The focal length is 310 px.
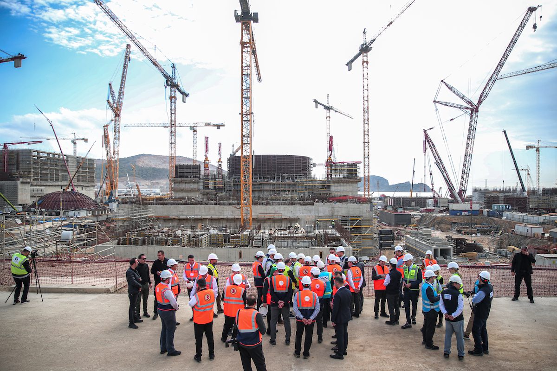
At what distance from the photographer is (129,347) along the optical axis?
552 centimetres

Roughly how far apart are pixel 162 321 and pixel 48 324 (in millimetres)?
3156

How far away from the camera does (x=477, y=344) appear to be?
17.0 ft

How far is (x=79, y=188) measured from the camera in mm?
72062

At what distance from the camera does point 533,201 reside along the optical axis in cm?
5550

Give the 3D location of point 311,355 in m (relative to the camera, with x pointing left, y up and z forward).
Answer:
(-0.56, -2.90, 5.25)

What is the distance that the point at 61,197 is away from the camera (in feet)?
132

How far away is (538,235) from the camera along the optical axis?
28703 millimetres

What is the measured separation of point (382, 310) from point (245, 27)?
28.6 meters

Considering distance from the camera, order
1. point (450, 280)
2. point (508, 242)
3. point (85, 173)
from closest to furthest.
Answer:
point (450, 280)
point (508, 242)
point (85, 173)

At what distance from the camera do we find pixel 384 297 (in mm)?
6863

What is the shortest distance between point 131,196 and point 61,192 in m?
15.9

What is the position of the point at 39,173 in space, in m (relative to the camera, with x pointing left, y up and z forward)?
(48.99, 2.52, 63.06)

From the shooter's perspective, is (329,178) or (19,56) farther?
(329,178)

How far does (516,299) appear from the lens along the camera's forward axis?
25.1ft

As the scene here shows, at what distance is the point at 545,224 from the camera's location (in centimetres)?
3572

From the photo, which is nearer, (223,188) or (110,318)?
(110,318)

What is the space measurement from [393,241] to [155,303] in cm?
2744

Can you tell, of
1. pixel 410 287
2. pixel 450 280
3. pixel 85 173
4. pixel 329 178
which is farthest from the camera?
pixel 85 173

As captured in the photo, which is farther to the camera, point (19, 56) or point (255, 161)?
point (255, 161)

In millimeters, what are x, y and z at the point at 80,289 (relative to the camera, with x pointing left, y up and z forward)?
(5431, -2839, 8430)

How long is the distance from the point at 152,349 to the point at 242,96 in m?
26.8

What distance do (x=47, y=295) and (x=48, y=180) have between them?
7305 cm
